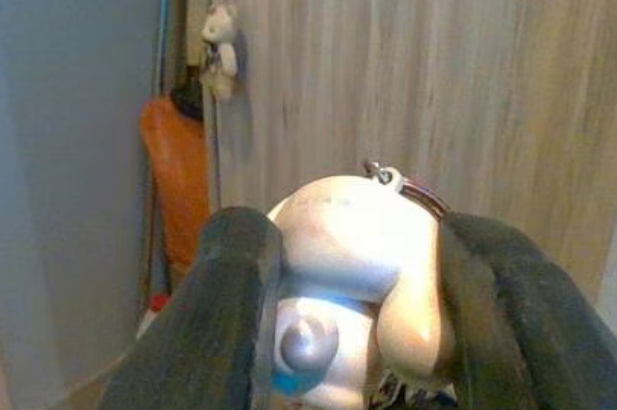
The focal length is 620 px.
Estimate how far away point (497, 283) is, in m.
0.074
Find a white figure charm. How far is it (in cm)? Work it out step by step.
Position in the image: (221, 69)
Edge pixels: (219, 5), (219, 99)
Apparent span = 99 - 5 = 94 px
True span: about 11.8 cm
Distance from the camera = focal length * true span / apparent span = 620 * 11.8 / 94 = 77.8 cm
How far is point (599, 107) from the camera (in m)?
0.573
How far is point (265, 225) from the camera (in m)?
0.097
